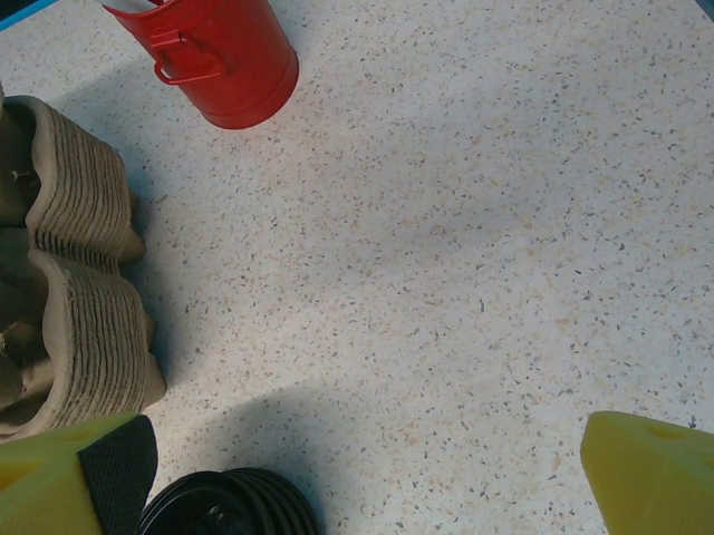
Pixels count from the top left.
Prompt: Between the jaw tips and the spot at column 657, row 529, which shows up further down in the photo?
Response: the spot at column 657, row 529

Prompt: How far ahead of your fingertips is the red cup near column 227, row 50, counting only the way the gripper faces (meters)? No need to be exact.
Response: 0.24

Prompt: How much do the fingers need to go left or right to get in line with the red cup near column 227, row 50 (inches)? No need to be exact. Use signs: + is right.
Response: -3

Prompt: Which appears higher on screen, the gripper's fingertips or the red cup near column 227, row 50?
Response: the red cup near column 227, row 50

